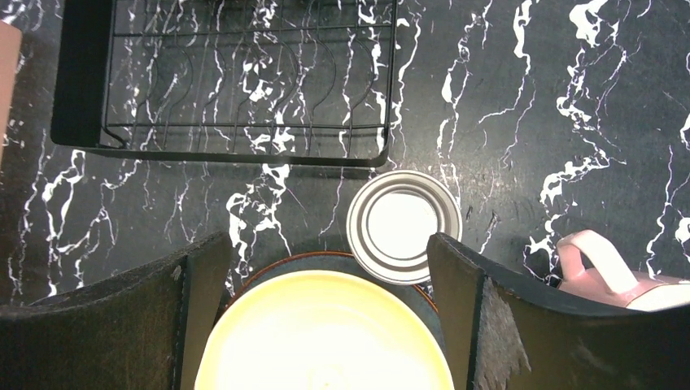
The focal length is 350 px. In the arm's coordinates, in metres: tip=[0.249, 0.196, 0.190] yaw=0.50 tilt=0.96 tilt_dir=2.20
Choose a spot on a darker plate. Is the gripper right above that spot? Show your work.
Darker plate: pixel (325, 262)
Where the gripper would land: (359, 234)
Error right in the picture ~ -0.032 m
Error up in the picture ~ -0.023 m
Picture right, in the arm's axes = (cos(yaw), sin(yaw)) = (cos(0.50), sin(0.50)) = (0.878, 0.479)
Picture up, in the arm's axes = (-sin(yaw), cos(yaw)) = (-0.479, 0.878)
Move = error right * picture right + error up * picture up = -0.032 * (0.878, 0.479) + (-0.023) * (-0.479, 0.878) = (-0.017, -0.036) m
New position = tip + move = (0.249, 0.196) + (-0.017, -0.036) = (0.232, 0.160) m
Distance to move = sqrt((-0.017)**2 + (-0.036)**2) = 0.040 m
Lined up (within 0.02 m)? 0.040 >= 0.02, so no
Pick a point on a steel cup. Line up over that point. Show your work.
Steel cup: pixel (403, 227)
Where the gripper would land: (359, 234)
Error right in the picture ~ 0.031 m
Error up in the picture ~ 0.005 m
Picture right, in the arm's axes = (cos(yaw), sin(yaw)) = (cos(0.50), sin(0.50)) = (0.878, 0.479)
Picture up, in the arm's axes = (-sin(yaw), cos(yaw)) = (-0.479, 0.878)
Move = error right * picture right + error up * picture up = 0.031 * (0.878, 0.479) + 0.005 * (-0.479, 0.878) = (0.025, 0.019) m
New position = tip + move = (0.249, 0.196) + (0.025, 0.019) = (0.274, 0.215) m
Distance to move = sqrt(0.025**2 + 0.019**2) = 0.031 m
Lined up before the move (within 0.02 m)? 0.031 >= 0.02, so no
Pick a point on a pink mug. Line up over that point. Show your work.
Pink mug: pixel (610, 277)
Where the gripper would land: (359, 234)
Error right in the picture ~ 0.149 m
Error up in the picture ~ -0.027 m
Picture right, in the arm's axes = (cos(yaw), sin(yaw)) = (cos(0.50), sin(0.50)) = (0.878, 0.479)
Picture up, in the arm's axes = (-sin(yaw), cos(yaw)) = (-0.479, 0.878)
Move = error right * picture right + error up * picture up = 0.149 * (0.878, 0.479) + (-0.027) * (-0.479, 0.878) = (0.144, 0.048) m
New position = tip + move = (0.249, 0.196) + (0.144, 0.048) = (0.393, 0.244) m
Distance to move = sqrt(0.144**2 + 0.048**2) = 0.152 m
Lined up before the move (within 0.02 m)? 0.152 >= 0.02, so no
